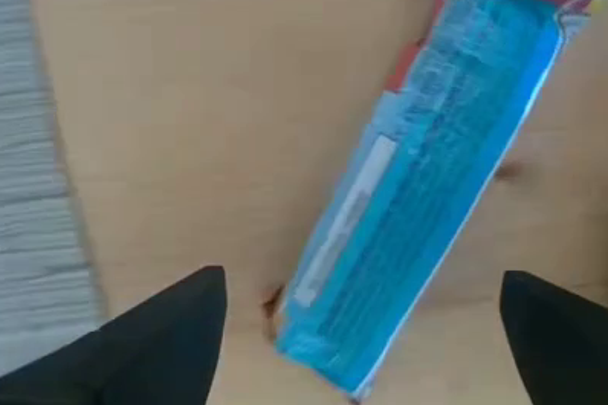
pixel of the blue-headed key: not in the image
tool-frame move to the bright blue granola bar located at (436, 158): 1.6 centimeters right / 2.5 centimeters up / 1.5 centimeters forward
